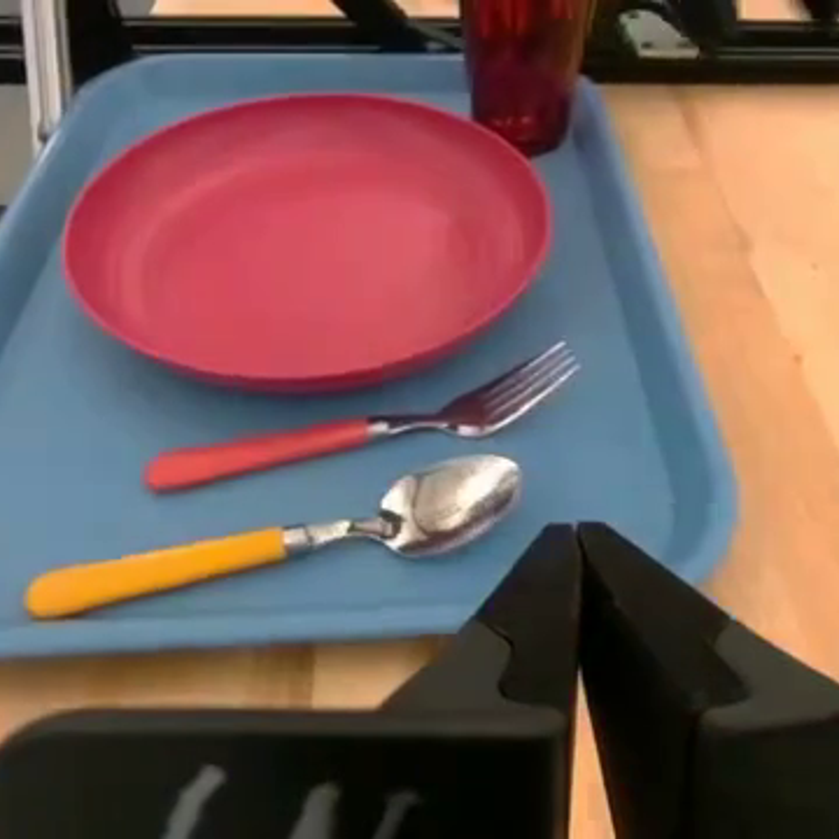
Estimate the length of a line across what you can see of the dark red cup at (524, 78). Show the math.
Actual size ≈ 6.7 cm
Opposite edges: (469, 78), (576, 78)
Size in the image = 576 - 469 = 107 px
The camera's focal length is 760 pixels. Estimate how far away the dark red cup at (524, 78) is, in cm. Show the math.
Depth = focal length * actual size / size in the image = 760 * 6.7 / 107 = 47.6 cm
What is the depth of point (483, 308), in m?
0.376
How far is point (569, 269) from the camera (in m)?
0.422
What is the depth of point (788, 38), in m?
0.606
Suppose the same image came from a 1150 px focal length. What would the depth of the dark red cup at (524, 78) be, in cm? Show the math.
Depth = focal length * actual size / size in the image = 1150 * 6.7 / 107 = 72.0 cm
